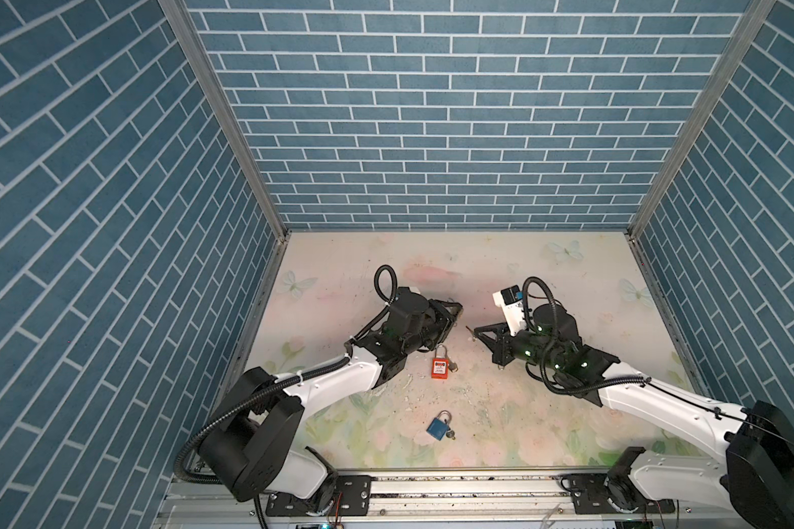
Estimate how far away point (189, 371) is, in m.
0.824
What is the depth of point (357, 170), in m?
1.089
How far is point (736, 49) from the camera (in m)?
0.825
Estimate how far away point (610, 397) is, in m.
0.572
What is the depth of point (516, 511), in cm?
74.5
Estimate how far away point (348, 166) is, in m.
1.083
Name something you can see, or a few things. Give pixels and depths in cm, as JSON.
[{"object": "aluminium rail base", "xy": [425, 516], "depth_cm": 73.5}]
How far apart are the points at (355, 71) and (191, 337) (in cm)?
71.3
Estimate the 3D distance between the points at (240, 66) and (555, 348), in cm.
93.0
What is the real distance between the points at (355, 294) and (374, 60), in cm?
60.6
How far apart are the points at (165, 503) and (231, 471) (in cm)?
51.2
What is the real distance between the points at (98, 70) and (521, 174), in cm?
93.3
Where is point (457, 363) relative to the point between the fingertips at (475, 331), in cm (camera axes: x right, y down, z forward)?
-3.3, 10.6, 14.1
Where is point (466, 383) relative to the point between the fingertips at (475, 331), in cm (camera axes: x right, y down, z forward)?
-1.2, 14.7, 10.8
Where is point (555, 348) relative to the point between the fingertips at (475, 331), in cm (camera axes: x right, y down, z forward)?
12.1, -0.1, -17.3
